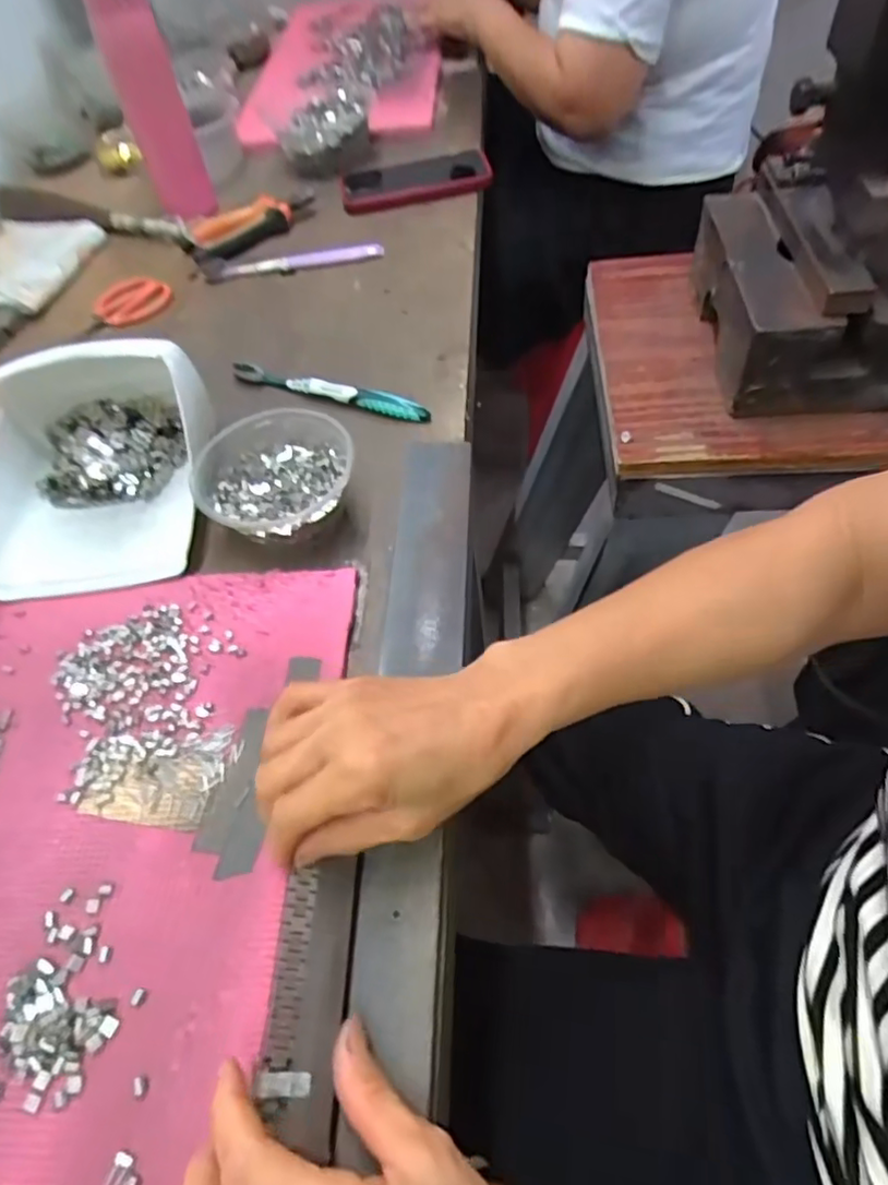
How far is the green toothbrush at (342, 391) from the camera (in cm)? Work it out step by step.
Edge pixels: (233, 368), (431, 415)
Physical size across the view: about 16.8 cm
Apparent size = sqrt((431 - 233)^2 + (415 - 368)^2) = 204 px
Focal length: about 660 px
Depth = focal length * physical size / apparent size = 660 * 16.8 / 204 = 54.4 cm
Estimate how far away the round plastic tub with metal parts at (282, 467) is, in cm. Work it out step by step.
Edge pixels: (192, 476), (351, 476)
Physical size across the view: about 10.9 cm
Apparent size = 351 - 192 = 159 px
Depth = focal length * physical size / apparent size = 660 * 10.9 / 159 = 45.2 cm
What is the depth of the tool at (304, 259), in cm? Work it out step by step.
Edge pixels: (203, 274), (385, 251)
Physical size across the view: about 18.8 cm
Apparent size = sqrt((385 - 203)^2 + (274 - 251)^2) = 183 px
Depth = focal length * physical size / apparent size = 660 * 18.8 / 183 = 67.8 cm
